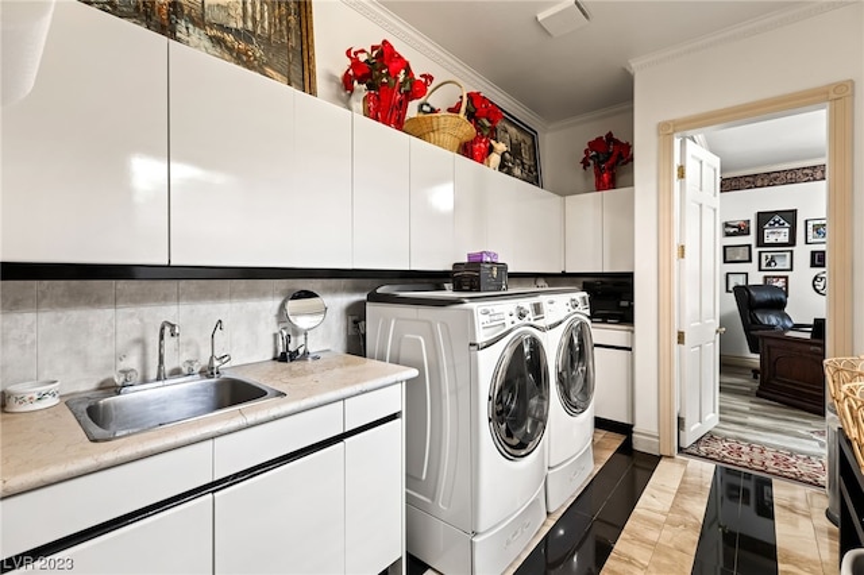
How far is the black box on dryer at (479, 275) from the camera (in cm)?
216.2
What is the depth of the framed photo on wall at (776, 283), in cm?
536.7
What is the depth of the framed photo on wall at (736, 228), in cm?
566.0
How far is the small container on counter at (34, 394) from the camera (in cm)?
114.5
